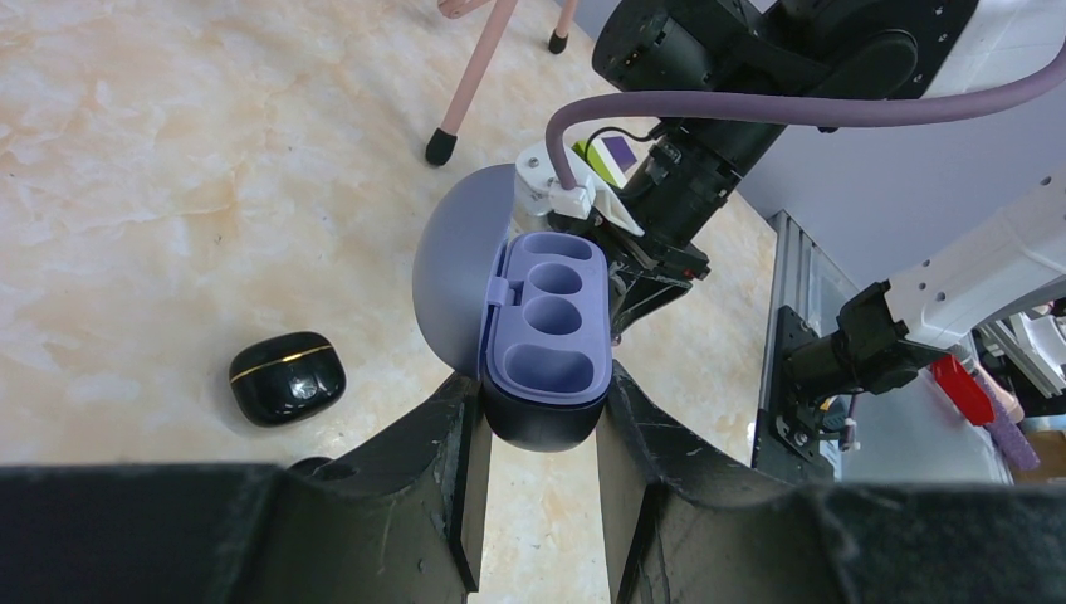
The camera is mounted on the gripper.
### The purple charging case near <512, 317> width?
Roughly 61 mm.

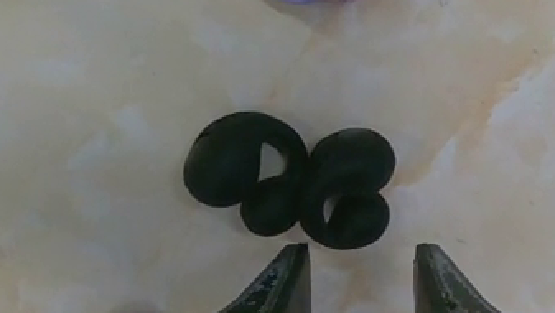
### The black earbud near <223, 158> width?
Roughly 24 mm.

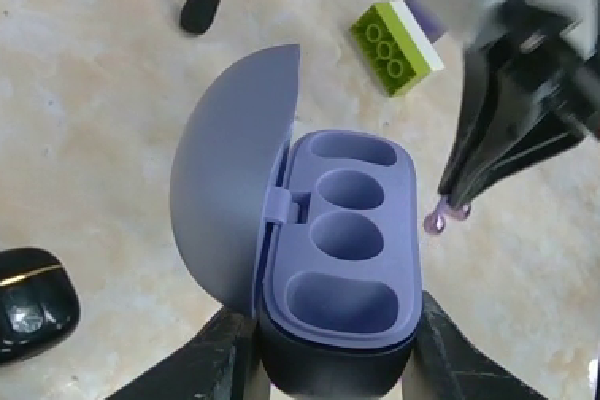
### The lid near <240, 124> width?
Roughly 19 mm.

